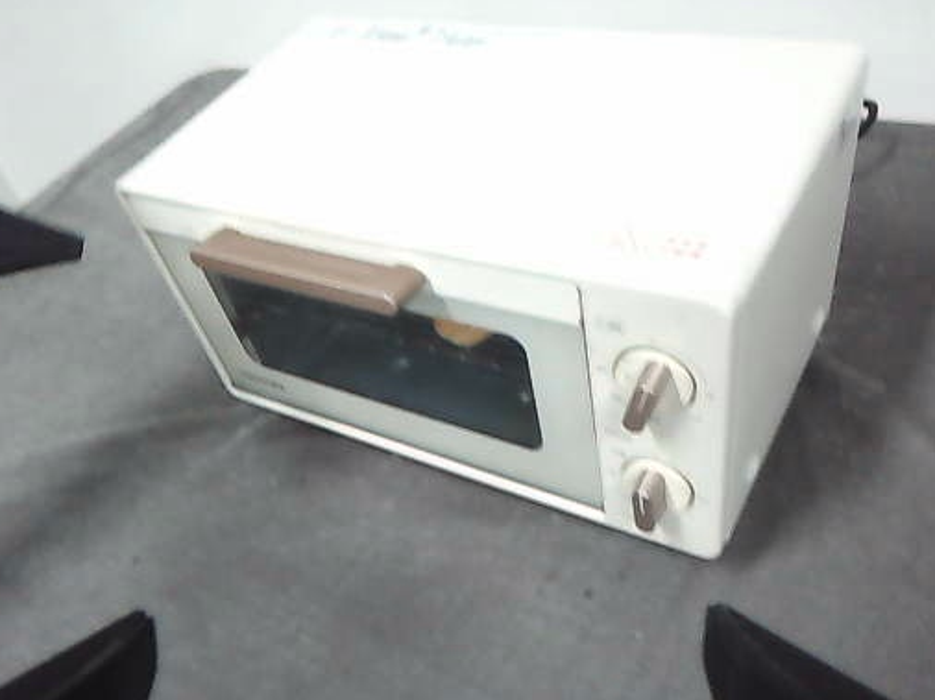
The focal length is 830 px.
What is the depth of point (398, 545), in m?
0.530
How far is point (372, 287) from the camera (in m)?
0.396
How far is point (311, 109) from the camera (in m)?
0.503
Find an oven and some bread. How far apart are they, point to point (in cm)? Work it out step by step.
Oven: pixel (562, 161), depth: about 40.9 cm
Bread: pixel (464, 331), depth: about 42.6 cm
Offset in the image plane: about 9.4 cm
Depth offset = 42.6 - 40.9 = 1.7 cm
Straight-line distance = sqrt(offset in the image plane^2 + depth offset^2) = sqrt(9.4^2 + 1.7^2) = 9.6 cm
